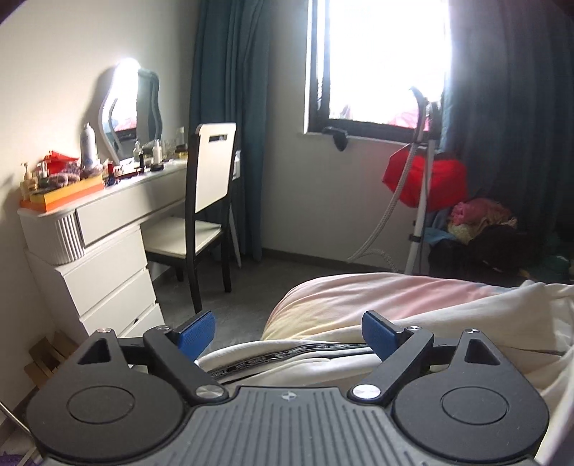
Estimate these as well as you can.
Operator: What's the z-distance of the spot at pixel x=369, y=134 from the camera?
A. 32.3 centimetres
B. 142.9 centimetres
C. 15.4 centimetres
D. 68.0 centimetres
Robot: B
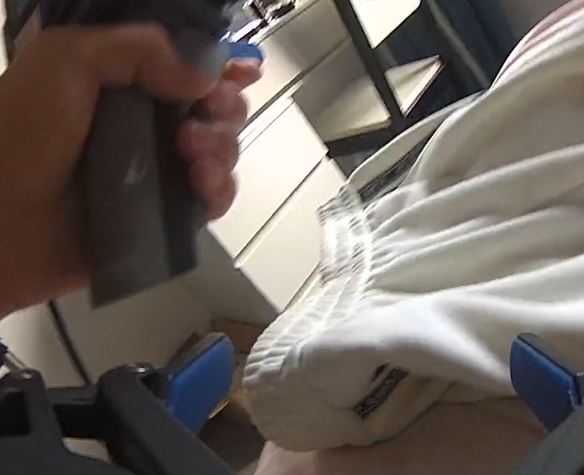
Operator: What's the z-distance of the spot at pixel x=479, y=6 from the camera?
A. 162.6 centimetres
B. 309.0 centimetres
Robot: A
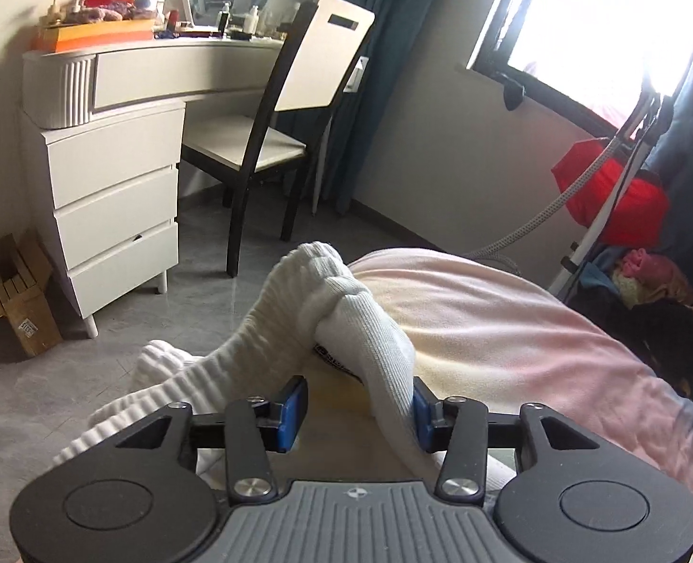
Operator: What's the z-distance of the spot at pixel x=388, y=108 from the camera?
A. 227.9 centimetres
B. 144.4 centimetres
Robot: B
